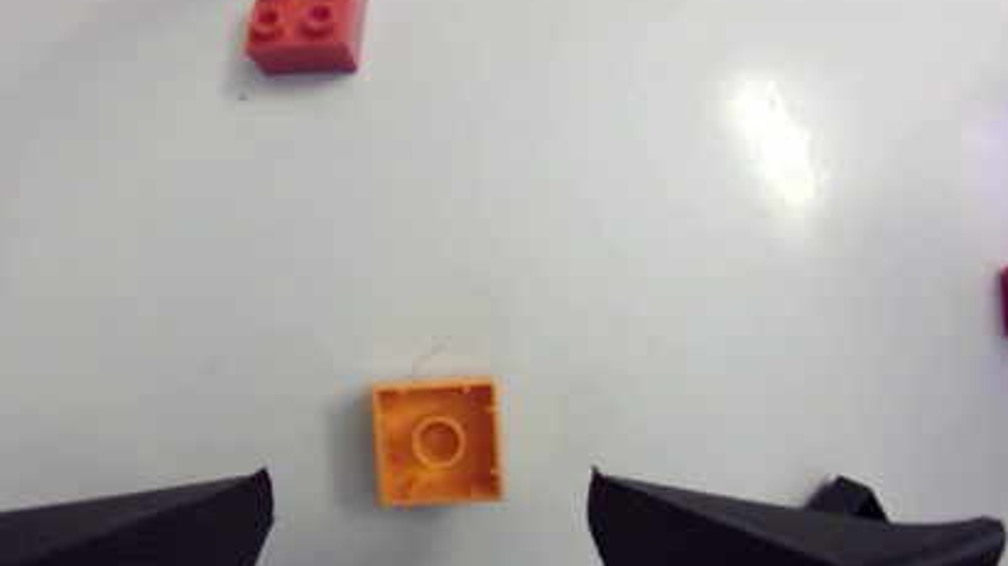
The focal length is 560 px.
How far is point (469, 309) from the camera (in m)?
0.158
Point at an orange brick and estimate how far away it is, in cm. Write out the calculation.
Location: (437, 417)
Opposite edges: (432, 379), (440, 504)
Apparent span = √((440 - 432)² + (504 - 379)²) = 125 px
True span ≈ 3.3 cm
Depth = focal length · true span / apparent span = 560 · 3.3 / 125 = 14.8 cm
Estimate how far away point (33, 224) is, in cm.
16.9
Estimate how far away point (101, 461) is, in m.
0.170
